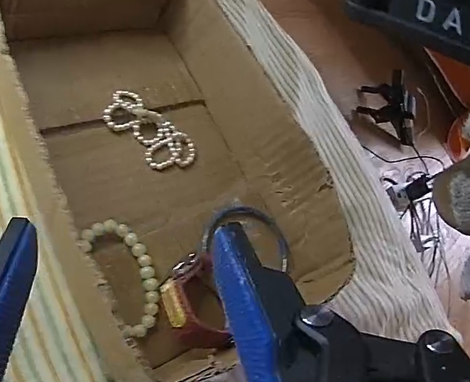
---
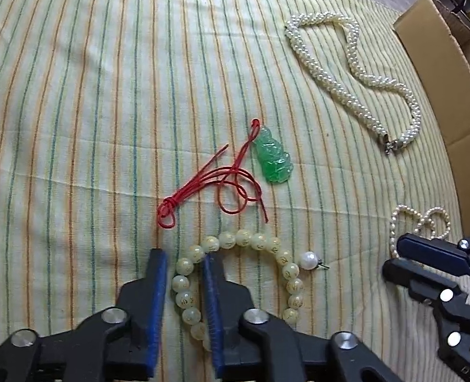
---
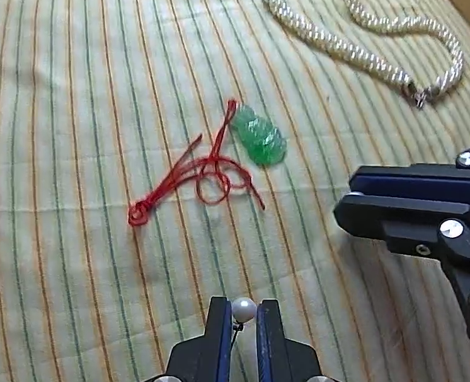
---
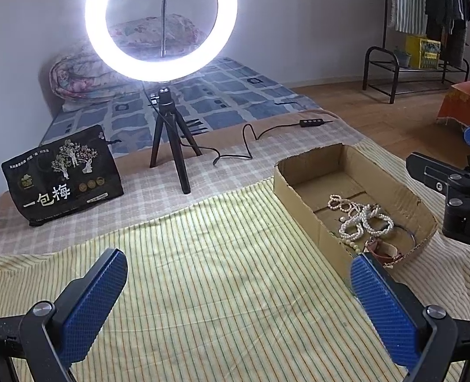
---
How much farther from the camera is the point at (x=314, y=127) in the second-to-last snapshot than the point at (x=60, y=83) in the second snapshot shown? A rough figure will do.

6 cm

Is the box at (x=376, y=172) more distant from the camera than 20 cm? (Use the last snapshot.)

Yes

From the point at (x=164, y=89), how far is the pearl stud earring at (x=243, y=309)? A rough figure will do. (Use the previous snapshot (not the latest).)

10 cm

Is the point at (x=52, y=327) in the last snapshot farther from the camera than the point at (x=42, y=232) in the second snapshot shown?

No

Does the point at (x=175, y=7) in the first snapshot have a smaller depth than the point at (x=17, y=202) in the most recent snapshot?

Yes

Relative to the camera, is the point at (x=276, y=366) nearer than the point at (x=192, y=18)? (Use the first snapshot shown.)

Yes

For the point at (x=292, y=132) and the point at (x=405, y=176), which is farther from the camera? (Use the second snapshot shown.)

The point at (x=405, y=176)

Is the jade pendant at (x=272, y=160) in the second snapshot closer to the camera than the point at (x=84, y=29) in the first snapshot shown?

Yes

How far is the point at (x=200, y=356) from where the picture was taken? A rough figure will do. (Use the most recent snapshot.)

28 cm

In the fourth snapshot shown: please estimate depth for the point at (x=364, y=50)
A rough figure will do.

194 cm

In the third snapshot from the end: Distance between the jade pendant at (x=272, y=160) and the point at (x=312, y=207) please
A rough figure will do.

3 cm

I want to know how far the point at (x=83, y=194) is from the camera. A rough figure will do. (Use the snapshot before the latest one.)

14 cm

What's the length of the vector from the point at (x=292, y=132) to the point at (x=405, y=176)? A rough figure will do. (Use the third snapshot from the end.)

10 cm

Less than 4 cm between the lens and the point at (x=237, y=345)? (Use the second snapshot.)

No

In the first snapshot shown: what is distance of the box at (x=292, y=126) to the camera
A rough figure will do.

31 cm

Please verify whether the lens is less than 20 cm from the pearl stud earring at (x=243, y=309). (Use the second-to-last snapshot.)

Yes

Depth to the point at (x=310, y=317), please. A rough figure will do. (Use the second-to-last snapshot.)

14 cm

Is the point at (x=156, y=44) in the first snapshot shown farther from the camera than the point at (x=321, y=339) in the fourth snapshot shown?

Yes

